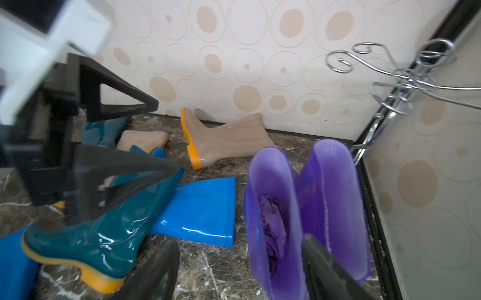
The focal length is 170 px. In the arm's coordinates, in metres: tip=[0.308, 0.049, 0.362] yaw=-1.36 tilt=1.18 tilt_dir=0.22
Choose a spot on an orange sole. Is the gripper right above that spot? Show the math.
Orange sole: pixel (104, 283)
Going straight down, the gripper lands at: (243, 289)
Gap right in the image ~ -0.276 m
Gap up in the image ~ 0.003 m
Image right, in the arm's axes = (cos(yaw), sin(yaw)) = (cos(-1.36), sin(-1.36)) = (0.209, -0.978)
Image up, in the arm's axes = (-sin(yaw), cos(yaw)) = (0.978, 0.209)
Move = gap right * image right + gap up * image up = -0.276 * (0.209, -0.978) + 0.003 * (0.978, 0.209) = (-0.055, 0.271) m
New position = tip + move = (0.308, 0.049) + (-0.055, 0.271) = (0.253, 0.320) m
Distance to move = sqrt((-0.055)**2 + 0.271**2) = 0.277 m
Lined up (within 0.02 m)? 0.277 >= 0.02, so no
